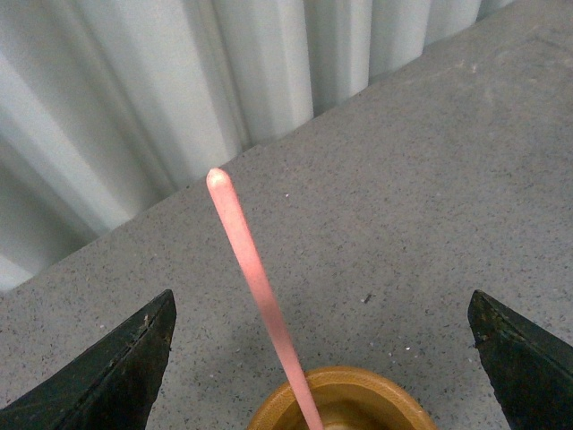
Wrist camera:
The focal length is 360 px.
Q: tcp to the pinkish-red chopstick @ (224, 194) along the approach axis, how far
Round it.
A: around 0.02 metres
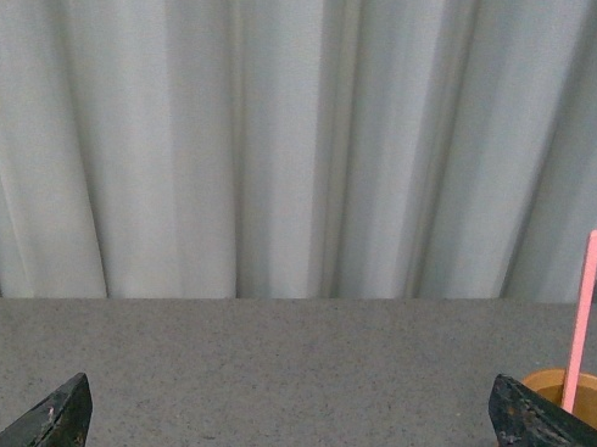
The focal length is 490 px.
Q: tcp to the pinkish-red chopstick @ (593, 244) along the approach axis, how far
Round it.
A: around 0.21 metres
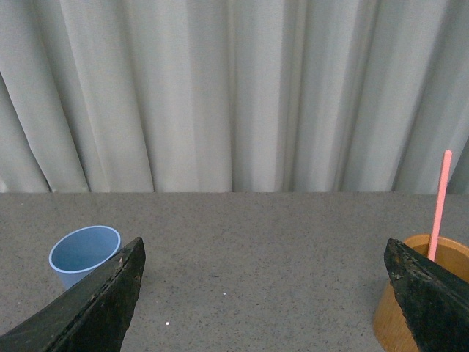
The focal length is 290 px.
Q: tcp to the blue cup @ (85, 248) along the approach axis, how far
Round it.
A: around 0.20 metres
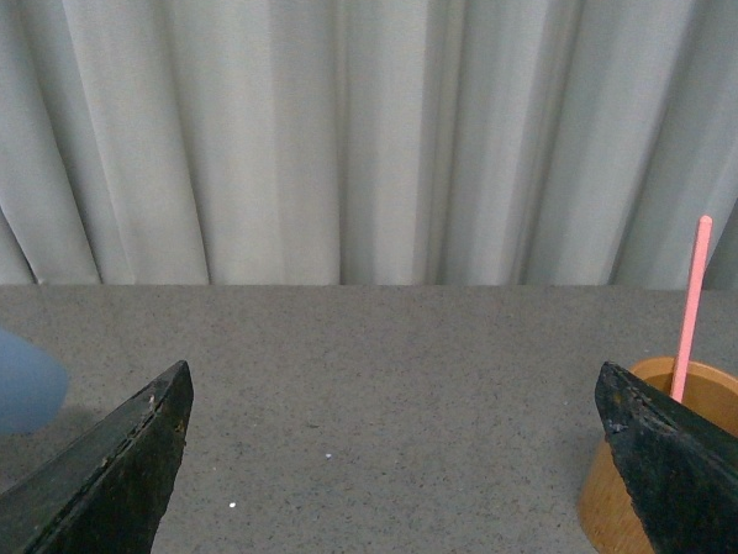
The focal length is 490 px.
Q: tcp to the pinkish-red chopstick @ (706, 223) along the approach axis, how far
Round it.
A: around 0.21 metres
